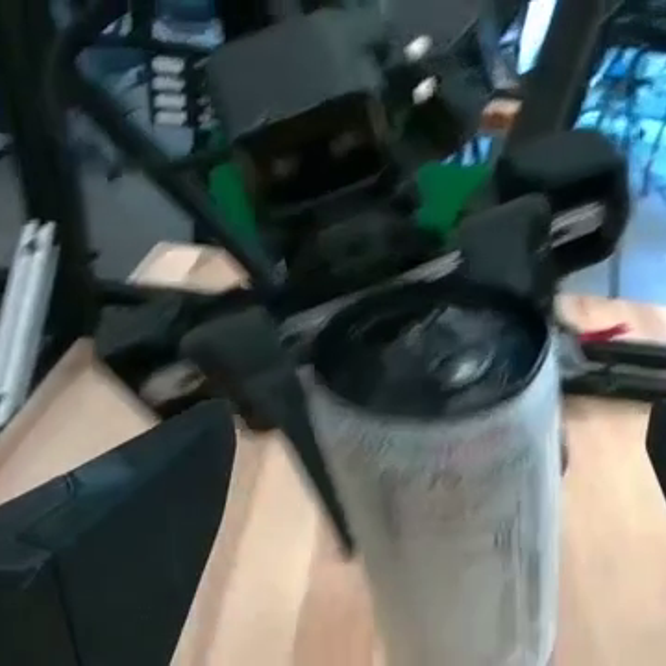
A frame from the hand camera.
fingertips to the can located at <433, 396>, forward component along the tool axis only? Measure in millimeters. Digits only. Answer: 14
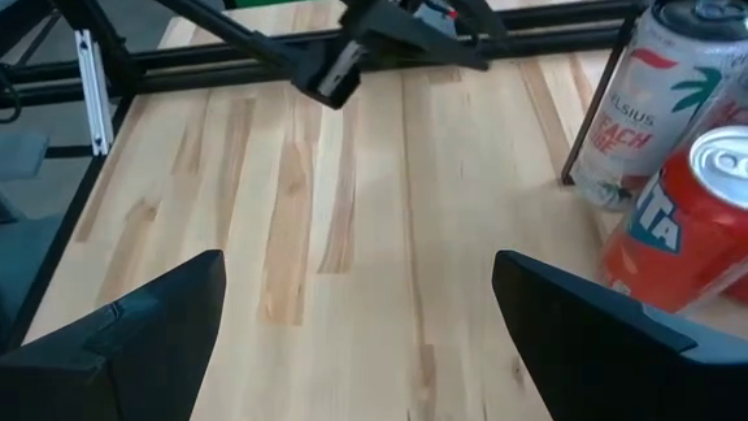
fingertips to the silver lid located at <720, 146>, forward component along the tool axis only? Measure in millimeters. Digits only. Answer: 113
